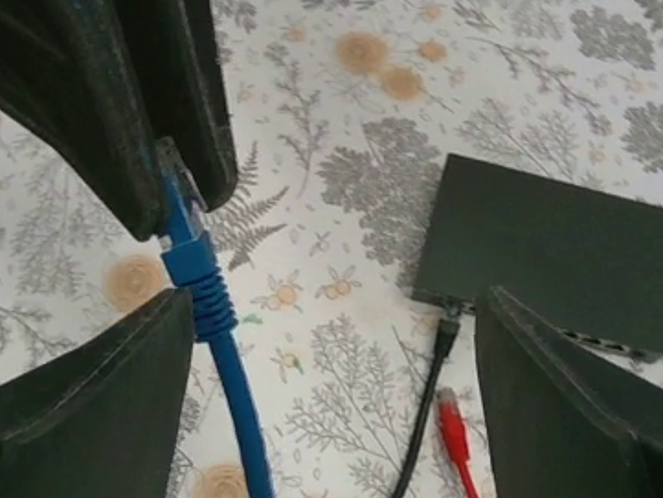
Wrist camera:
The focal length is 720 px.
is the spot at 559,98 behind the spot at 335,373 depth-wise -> Yes
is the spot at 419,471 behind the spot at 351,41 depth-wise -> No
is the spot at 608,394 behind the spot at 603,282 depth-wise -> No
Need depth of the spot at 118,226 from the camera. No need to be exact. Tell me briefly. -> It's about 49 centimeters away.
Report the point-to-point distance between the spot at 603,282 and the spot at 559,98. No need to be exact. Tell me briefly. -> Just about 15 centimeters.
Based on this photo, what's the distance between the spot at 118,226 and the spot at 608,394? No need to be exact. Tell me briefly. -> ~44 centimeters
